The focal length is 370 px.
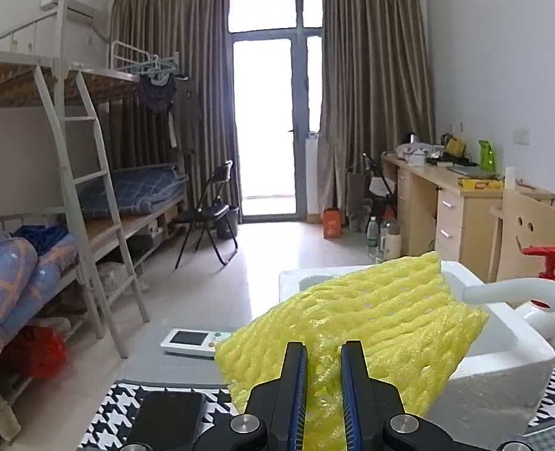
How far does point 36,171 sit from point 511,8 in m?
3.682

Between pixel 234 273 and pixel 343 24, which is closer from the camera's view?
pixel 234 273

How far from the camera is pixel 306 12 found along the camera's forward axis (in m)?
3.426

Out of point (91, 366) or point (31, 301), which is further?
point (91, 366)

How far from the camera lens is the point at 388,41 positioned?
326.6 cm

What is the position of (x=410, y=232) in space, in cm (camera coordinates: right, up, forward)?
(94.7, -3.9, 252.0)

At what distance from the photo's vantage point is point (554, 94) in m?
1.426

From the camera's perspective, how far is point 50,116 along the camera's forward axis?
1384mm

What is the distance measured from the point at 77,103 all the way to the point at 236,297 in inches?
93.51

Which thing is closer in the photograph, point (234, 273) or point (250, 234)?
point (234, 273)

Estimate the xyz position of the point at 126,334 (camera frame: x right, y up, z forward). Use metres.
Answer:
(-0.861, -0.587, 1.885)

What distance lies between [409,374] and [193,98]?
3.668 metres

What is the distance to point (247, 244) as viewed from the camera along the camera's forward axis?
10.813 ft

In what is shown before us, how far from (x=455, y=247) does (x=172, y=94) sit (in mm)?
2356

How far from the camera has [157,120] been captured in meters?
3.620

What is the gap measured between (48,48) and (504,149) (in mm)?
3723

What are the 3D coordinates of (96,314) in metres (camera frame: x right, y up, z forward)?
(-1.019, -0.466, 1.828)

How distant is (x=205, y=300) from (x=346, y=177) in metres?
1.792

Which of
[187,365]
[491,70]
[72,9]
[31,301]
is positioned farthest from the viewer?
[72,9]

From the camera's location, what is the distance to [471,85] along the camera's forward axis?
8.068ft

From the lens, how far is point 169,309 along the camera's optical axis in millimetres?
2167

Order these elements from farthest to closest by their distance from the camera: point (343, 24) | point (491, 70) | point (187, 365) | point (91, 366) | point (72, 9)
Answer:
point (343, 24)
point (72, 9)
point (491, 70)
point (91, 366)
point (187, 365)

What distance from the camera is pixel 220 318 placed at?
2.041 meters
